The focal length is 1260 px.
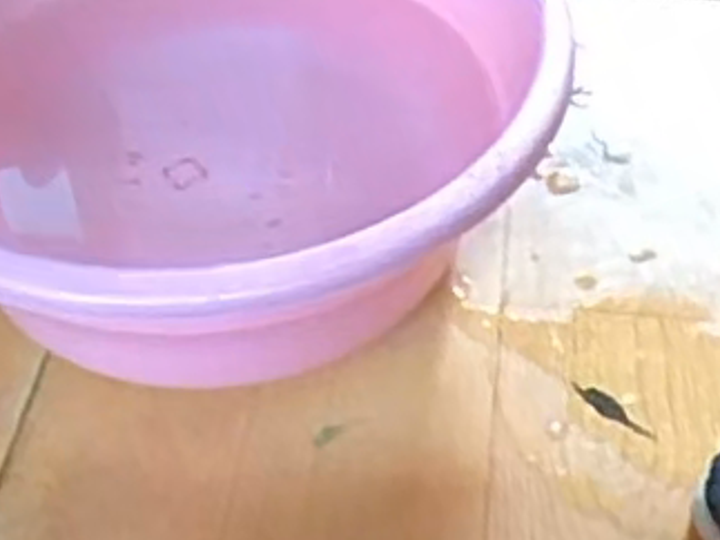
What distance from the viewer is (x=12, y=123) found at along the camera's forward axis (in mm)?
714

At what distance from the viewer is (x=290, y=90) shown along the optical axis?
0.751m

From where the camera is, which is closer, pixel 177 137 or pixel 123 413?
pixel 123 413

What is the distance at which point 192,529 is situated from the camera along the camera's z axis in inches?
23.61

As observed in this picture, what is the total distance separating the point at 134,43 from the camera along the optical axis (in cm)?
76.1

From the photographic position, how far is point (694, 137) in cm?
79.0

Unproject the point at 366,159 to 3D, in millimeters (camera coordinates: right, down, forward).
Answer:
(4, -64, 731)

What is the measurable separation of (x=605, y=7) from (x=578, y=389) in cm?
35.7

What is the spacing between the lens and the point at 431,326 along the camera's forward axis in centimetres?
67.3

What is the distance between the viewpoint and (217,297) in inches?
20.41

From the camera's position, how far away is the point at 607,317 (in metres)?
0.693

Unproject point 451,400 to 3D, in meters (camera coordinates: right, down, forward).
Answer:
(0.046, 0.066, 0.645)

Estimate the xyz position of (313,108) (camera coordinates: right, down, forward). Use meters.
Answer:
(-0.028, -0.096, 0.747)

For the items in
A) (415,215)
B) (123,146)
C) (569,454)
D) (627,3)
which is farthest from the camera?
(627,3)

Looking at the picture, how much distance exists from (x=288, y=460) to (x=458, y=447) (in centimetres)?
8.4

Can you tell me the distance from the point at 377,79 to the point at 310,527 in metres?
0.290

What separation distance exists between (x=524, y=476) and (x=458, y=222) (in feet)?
0.452

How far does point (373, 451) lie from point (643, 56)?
359 mm

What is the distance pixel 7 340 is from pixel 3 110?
13.6cm

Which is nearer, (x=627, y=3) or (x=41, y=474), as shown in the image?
(x=41, y=474)

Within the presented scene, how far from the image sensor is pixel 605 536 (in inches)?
23.24

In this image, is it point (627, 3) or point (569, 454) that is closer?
point (569, 454)

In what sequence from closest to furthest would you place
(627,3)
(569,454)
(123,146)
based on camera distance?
(569,454), (123,146), (627,3)
